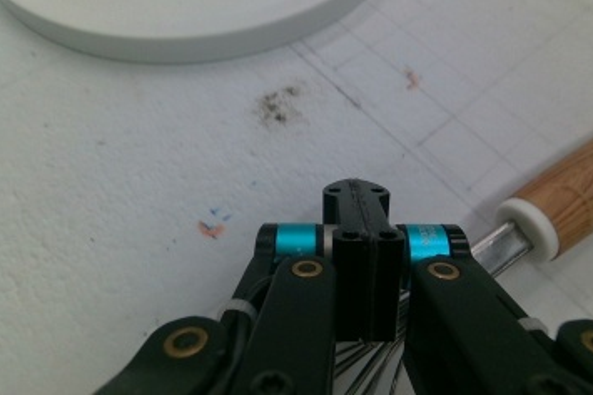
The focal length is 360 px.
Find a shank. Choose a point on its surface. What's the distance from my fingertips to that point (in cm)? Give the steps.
Where the fingertips would meet: pixel (348, 218), depth ≈ 11.4 cm
Shank: pixel (498, 243), depth ≈ 11.9 cm
Forward = object depth - fingertip depth = 11.9 - 11.4 = 0.5 cm
Right of the fingertips ≈ 5.0 cm
Down from the fingertips ≈ 0.9 cm
Total distance = sqrt(forward^2 + right^2 + down^2) = sqrt(0.5^2 + 5.0^2 + 0.9^2) = 5.1 cm
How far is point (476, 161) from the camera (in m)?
0.132
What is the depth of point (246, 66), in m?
0.149
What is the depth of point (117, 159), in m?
0.128
